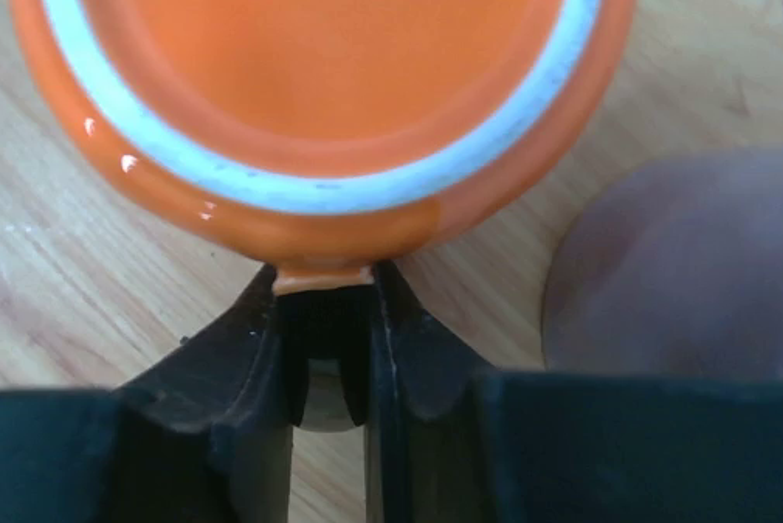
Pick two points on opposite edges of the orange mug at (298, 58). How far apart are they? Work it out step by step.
Real size: about 7.8 cm
Edges: (27, 58), (619, 58)
Size in the image = 619 - 27 = 592 px
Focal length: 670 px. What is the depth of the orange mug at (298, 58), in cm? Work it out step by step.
Distance from the camera = focal length * real size / size in the image = 670 * 7.8 / 592 = 8.8 cm
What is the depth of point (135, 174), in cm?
8.7
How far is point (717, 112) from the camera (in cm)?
17.1
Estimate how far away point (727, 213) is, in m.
0.115
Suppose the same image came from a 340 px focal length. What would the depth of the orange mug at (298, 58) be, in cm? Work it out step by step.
Distance from the camera = focal length * real size / size in the image = 340 * 7.8 / 592 = 4.5 cm
